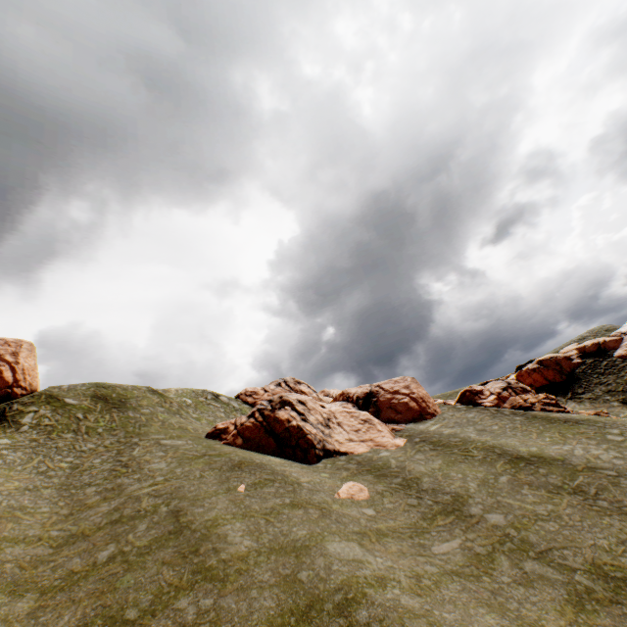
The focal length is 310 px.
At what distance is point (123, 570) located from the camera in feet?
42.7

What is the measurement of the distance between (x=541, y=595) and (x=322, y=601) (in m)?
8.43

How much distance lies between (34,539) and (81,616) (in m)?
6.90

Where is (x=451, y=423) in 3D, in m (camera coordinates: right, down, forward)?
(13.69, 10.96, 31.19)

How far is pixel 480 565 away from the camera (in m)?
13.6

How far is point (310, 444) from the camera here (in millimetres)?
27344

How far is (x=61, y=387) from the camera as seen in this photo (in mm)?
38750

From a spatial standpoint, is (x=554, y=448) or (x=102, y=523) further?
(x=554, y=448)

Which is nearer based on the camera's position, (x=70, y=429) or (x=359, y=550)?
(x=359, y=550)

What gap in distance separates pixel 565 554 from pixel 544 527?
1.80 meters

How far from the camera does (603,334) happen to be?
4862 centimetres

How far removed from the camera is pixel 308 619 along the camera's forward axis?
10367 millimetres

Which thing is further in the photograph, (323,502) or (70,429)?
(70,429)

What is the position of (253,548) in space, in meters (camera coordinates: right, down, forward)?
(-2.65, 10.31, 13.77)

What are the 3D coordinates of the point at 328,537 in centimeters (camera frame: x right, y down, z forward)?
(71, 1046, 1465)

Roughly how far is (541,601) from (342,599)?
7542 millimetres

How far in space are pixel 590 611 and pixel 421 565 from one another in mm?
5660

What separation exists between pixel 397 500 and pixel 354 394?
60.4ft

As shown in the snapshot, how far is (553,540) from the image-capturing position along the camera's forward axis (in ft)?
47.3

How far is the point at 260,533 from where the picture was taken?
14.9 meters

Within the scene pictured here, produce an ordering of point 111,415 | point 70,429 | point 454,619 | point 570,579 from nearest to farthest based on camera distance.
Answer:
1. point 454,619
2. point 570,579
3. point 70,429
4. point 111,415

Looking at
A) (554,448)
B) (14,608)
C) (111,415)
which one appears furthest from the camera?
(111,415)

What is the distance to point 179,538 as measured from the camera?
574 inches
